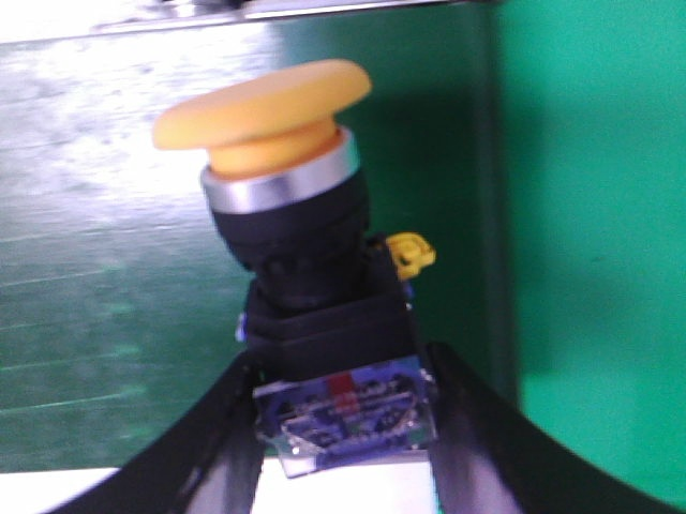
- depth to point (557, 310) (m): 0.250
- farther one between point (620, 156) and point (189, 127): point (620, 156)
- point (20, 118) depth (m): 0.177
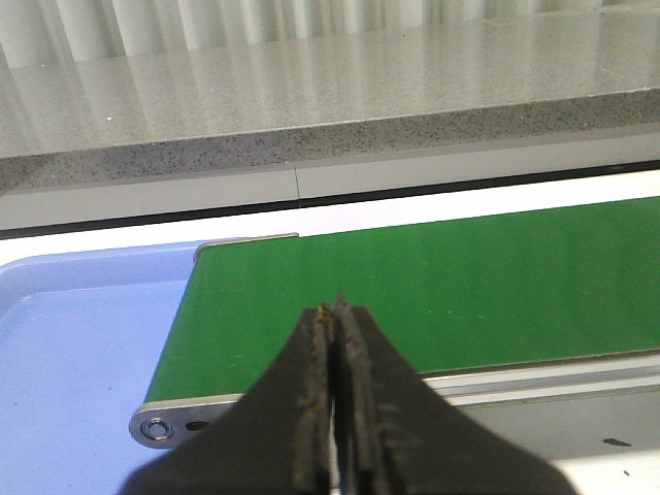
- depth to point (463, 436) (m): 0.068
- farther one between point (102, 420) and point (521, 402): point (102, 420)
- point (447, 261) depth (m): 0.328
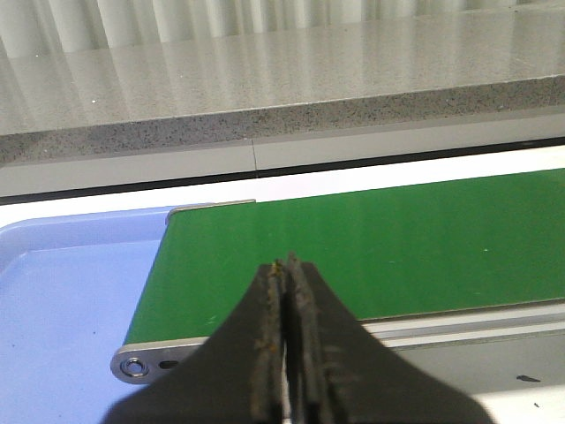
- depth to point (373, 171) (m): 0.539
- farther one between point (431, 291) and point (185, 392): point (431, 291)
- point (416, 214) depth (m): 0.335
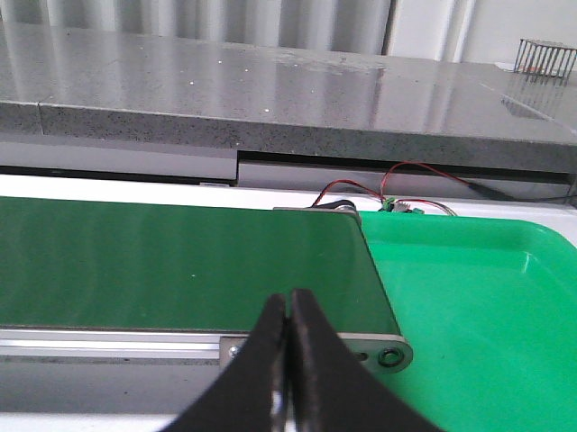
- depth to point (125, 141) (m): 0.528
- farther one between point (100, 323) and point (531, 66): point (531, 66)
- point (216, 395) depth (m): 0.070
